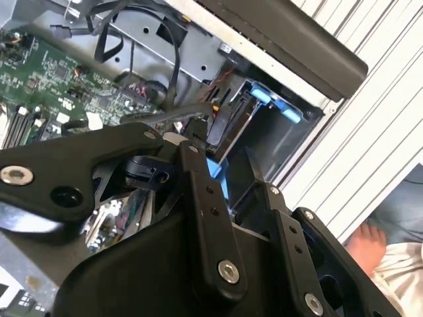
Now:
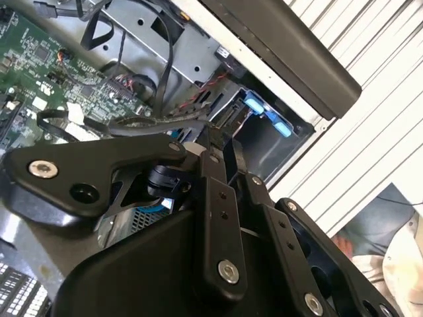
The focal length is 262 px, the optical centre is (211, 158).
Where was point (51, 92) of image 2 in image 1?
[72, 106]
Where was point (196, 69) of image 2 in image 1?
[203, 68]
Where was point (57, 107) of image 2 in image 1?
[78, 119]
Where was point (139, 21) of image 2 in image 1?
[144, 29]
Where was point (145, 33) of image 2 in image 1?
[152, 40]
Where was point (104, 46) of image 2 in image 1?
[116, 58]
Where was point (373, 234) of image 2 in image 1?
[406, 220]
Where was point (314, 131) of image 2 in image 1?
[324, 114]
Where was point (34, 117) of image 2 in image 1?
[59, 132]
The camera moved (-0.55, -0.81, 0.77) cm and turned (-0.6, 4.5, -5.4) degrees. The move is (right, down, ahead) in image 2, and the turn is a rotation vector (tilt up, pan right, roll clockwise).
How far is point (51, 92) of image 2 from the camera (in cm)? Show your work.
Same point in image 1: (72, 106)
Lens distortion: small
Corrected for the turn = (72, 106) rotated by (0.6, -4.5, 5.4) degrees = (50, 86)
Parallax in y = 86 - 92 = -6 px, too small to triangulate
Estimated depth ~ 30.4 cm
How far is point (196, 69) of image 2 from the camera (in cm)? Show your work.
Same point in image 1: (203, 68)
Lens distortion: small
Corrected for the turn = (203, 68) rotated by (0.6, -4.5, 5.4) degrees = (191, 63)
Parallax in y = 63 - 69 = -6 px, too small to triangulate
Estimated depth ~ 24.2 cm
